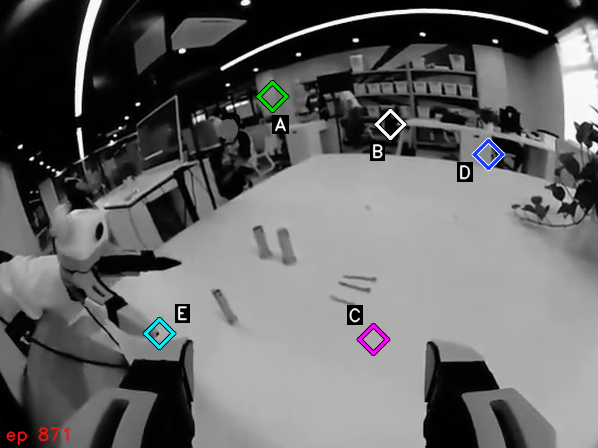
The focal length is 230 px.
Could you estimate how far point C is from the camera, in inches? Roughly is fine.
10 in
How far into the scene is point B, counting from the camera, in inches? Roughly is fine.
161 in
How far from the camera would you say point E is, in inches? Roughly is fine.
12 in
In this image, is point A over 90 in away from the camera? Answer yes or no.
Yes
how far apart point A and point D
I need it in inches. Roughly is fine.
202 in
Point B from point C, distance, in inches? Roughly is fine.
186 in
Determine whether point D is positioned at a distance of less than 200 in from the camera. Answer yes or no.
Yes
